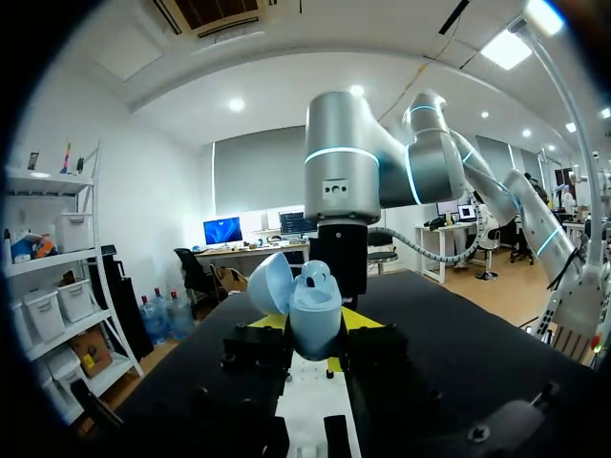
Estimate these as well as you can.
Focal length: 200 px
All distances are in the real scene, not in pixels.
Let me check the distance from the spot at (212, 175) to the spot at (325, 341).
Answer:
Roughly 3.36 m
Give the depth of the spot at (155, 288) relative to the camera.
Answer:
Roughly 1.54 m
From the camera's point of view, which is nearer: the spot at (171, 206) or the spot at (212, 175)?
Answer:
The spot at (171, 206)
Can you tell how far the spot at (448, 90) is from the camera?
Answer:
Roughly 1.62 m
So how far away from us is the spot at (325, 341) in this picture?
Answer:
Roughly 0.10 m
what's the real distance the spot at (294, 114) to the spot at (300, 259)
Answer:
Roughly 1.93 m
